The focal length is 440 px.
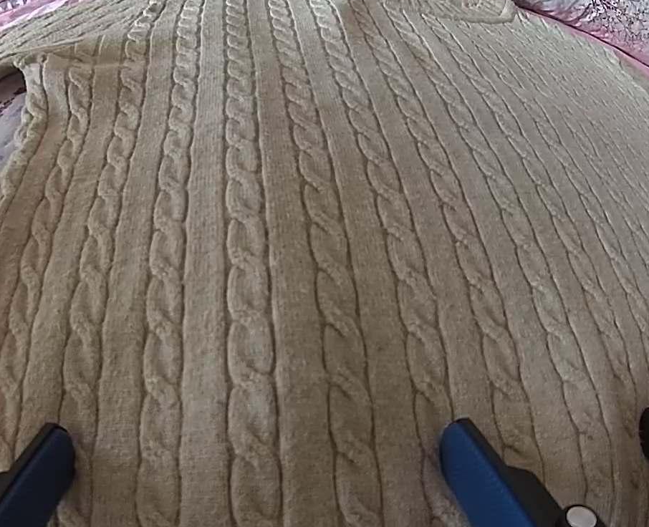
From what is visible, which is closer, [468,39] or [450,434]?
[450,434]

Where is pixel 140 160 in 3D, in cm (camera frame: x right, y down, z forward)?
(-7.4, -4.4, 16.5)

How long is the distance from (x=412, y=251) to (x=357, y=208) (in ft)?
0.084

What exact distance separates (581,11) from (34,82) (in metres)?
0.511

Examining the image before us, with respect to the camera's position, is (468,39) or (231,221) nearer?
(231,221)

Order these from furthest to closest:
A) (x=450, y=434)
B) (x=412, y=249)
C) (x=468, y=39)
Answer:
(x=468, y=39) > (x=412, y=249) > (x=450, y=434)

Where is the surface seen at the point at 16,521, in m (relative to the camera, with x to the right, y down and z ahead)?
(-0.062, 0.052, 0.061)

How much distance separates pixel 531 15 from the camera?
0.350 m

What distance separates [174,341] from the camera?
12.0 cm

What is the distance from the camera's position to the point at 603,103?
10.62 inches

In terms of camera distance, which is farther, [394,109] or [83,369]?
[394,109]

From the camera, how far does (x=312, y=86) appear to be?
20.8 cm

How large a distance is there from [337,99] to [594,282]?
0.142 m

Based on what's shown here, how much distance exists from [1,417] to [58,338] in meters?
0.031

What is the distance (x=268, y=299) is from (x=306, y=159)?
6.6cm

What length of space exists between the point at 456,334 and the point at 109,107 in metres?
0.183

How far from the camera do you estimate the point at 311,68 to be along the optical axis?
0.221 metres

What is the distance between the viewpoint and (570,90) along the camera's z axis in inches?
10.57

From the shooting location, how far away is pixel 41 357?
0.365 ft

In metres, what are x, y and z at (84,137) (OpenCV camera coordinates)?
(-0.108, -0.062, 0.176)

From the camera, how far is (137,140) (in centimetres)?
17.3

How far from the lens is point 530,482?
81mm

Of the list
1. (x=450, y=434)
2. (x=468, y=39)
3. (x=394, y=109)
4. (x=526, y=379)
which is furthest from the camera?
(x=468, y=39)
